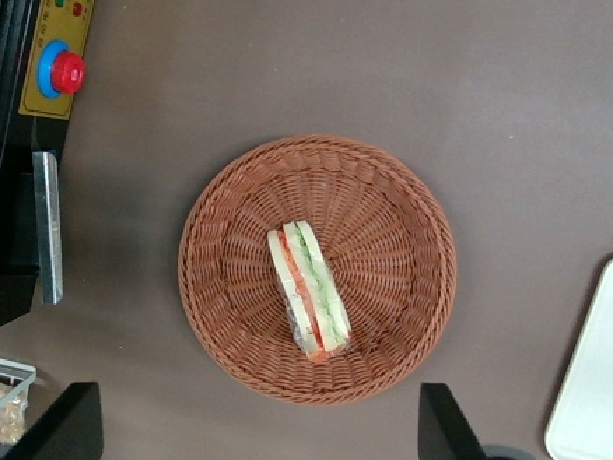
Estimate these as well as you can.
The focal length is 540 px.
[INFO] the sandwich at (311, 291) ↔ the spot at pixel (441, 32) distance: 30.6 centimetres.
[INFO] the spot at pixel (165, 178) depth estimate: 62.1 centimetres.
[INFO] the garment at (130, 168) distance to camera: No garment in this image.
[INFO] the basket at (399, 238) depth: 59.9 centimetres.
